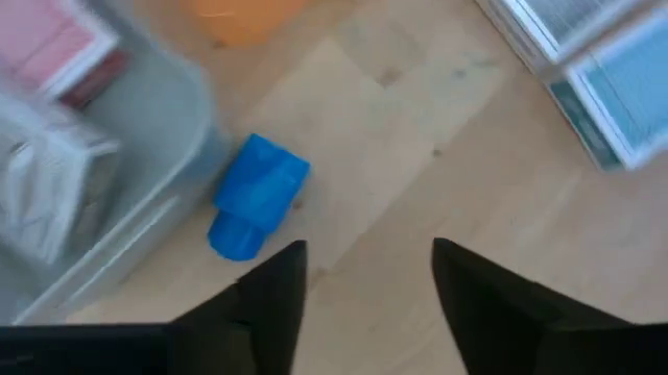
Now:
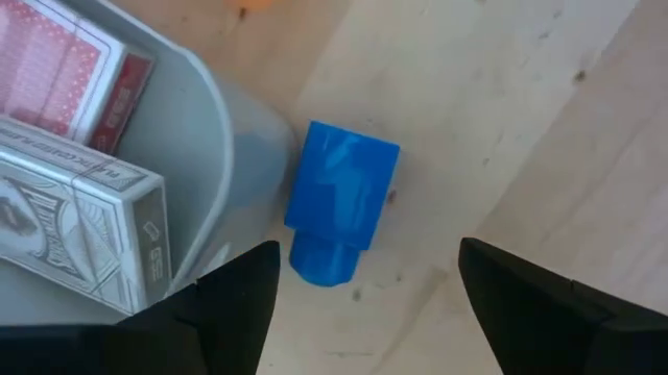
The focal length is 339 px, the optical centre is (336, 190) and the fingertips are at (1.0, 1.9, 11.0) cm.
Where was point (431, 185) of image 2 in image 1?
[329, 202]
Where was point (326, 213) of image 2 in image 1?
[248, 199]
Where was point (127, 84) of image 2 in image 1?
[106, 69]
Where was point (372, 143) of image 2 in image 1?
[292, 157]
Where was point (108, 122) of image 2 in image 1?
[78, 92]
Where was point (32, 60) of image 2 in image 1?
[26, 26]
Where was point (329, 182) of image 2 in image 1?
[256, 177]
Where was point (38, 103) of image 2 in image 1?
[18, 60]
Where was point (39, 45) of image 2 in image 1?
[37, 17]
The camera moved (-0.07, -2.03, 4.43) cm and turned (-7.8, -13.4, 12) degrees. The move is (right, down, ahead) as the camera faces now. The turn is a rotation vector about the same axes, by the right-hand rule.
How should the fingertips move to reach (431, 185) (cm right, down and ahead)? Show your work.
In image 1: (329, 202)
Lens distortion: small
Without the rotation = (329, 202) rotated by (7.8, 13.4, -12) degrees = (407, 148)
Shift in y = 148 - 185 = -37 px
Pixels from centre = 148 - 190 = -42 px
Depth = (focal length · move down - pixels from centre · move ahead) / shift = (339 · (-2.03) - (-42) · 4.43) / (-37) = (-688.17 - (-186.06)) / (-37) = -502.11 / (-37) = 13.6 cm
Right of the camera = (x - centre x) · depth / focal length = (431 - 336) · 13.6 / 339 = 3.8 cm
Down from the camera = (y - centre y) · depth / focal length = (185 - 190) · 13.6 / 339 = -0.2 cm
From the fingertips = (right, down, depth) - fingertips = (3.8, -0.2, 13.6) - (1.0, 1.9, 11.0) = (2.8, -2.1, 2.6) cm
Would closing now pinch that exact spot? no
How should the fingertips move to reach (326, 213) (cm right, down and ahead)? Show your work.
In image 1: (248, 199)
Lens distortion: small
Without the rotation = (248, 199) rotated by (7.8, 13.4, -12) degrees = (327, 163)
Shift in y = 163 - 213 = -50 px
Pixels from centre = 163 - 190 = -27 px
Depth = (focal length · move down - pixels from centre · move ahead) / shift = (339 · (-2.03) - (-27) · 4.43) / (-50) = (-688.17 - (-119.61)) / (-50) = -568.56 / (-50) = 11.4 cm
Right of the camera = (x - centre x) · depth / focal length = (326 - 336) · 11.4 / 339 = -0.3 cm
Down from the camera = (y - centre y) · depth / focal length = (213 - 190) · 11.4 / 339 = 0.8 cm
From the fingertips = (right, down, depth) - fingertips = (-0.3, 0.8, 11.4) - (1.0, 1.9, 11.0) = (-1.3, -1.1, 0.4) cm
Would closing now pinch that exact spot? maybe
